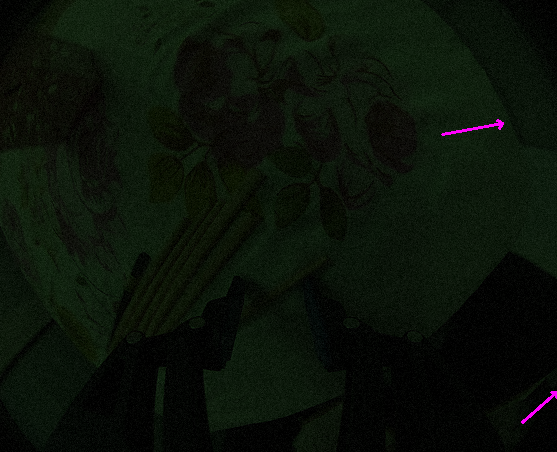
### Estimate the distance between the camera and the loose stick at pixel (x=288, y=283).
4.7 inches.

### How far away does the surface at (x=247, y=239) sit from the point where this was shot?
4.6 inches.

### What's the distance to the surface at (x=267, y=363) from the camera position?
5.8 inches.

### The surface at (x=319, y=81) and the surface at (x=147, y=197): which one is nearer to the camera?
The surface at (x=319, y=81).

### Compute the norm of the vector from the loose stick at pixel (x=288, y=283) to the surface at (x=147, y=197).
3.9 inches.

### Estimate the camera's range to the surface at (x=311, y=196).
4.2 inches.

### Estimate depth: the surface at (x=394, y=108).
3.4 inches.

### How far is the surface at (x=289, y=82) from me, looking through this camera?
3.5 inches.

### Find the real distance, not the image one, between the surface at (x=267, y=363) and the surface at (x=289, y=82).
7.4 inches.

